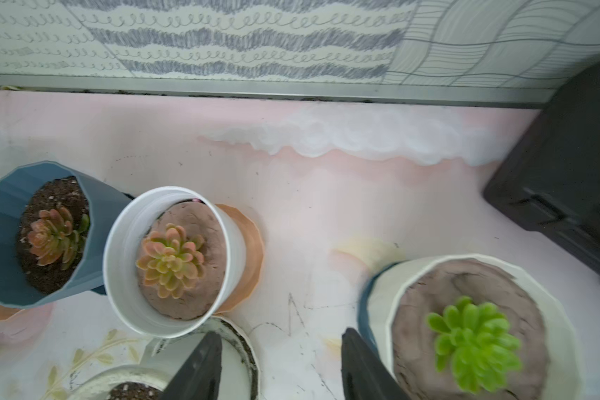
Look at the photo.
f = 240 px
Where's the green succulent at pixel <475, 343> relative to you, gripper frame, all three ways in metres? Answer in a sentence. I can touch the green succulent at pixel <475, 343> with my fingertips by moving 0.144 meters to the right, 0.074 meters down and 0.053 meters forward.
